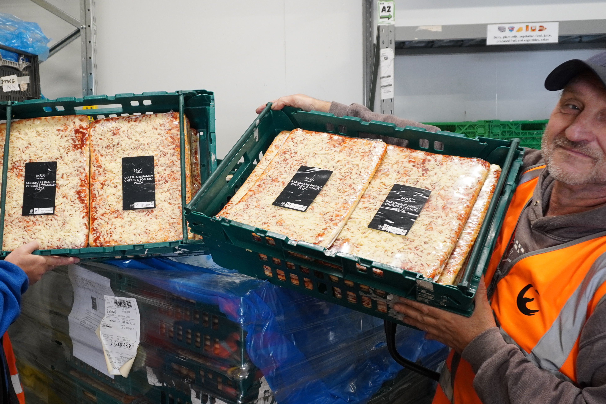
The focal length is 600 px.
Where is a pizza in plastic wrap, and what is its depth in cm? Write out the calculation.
Location: (330, 195)
Endpoints: (219, 217), (385, 144)
Apparent size = sqrt((385 - 219)**2 + (217 - 144)**2) = 181 px
Actual size ~ 37.0 cm
Depth = focal length * actual size / apparent size = 600 * 37.0 / 181 = 122.7 cm
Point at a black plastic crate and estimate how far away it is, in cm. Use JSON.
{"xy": [215, 396], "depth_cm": 132.4}
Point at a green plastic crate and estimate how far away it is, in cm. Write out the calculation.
Location: (343, 266)
Endpoints: (185, 212), (499, 227)
Apparent size = sqrt((499 - 185)**2 + (227 - 212)**2) = 314 px
Actual size ~ 59.6 cm
Depth = focal length * actual size / apparent size = 600 * 59.6 / 314 = 113.9 cm
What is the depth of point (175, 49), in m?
2.837
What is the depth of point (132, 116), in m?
1.469
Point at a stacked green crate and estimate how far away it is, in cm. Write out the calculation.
Location: (499, 130)
Endpoints: (424, 123), (543, 132)
Apparent size = sqrt((543 - 424)**2 + (132 - 123)**2) = 119 px
Actual size ~ 45.0 cm
Depth = focal length * actual size / apparent size = 600 * 45.0 / 119 = 226.9 cm
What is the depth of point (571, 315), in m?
1.048
